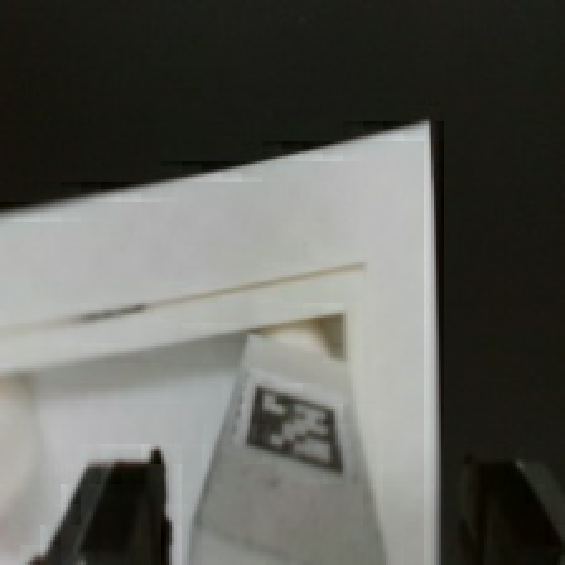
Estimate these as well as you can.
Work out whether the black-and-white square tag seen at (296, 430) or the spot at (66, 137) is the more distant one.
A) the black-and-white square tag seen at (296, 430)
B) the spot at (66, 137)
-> B
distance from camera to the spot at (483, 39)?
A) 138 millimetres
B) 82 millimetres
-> A
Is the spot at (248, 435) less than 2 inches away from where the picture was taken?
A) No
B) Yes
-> A
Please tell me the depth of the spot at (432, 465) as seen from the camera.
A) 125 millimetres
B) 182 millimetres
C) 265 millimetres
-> A
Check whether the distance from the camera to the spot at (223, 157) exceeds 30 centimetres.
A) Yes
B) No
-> B
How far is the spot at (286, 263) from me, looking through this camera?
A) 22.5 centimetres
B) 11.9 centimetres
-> B
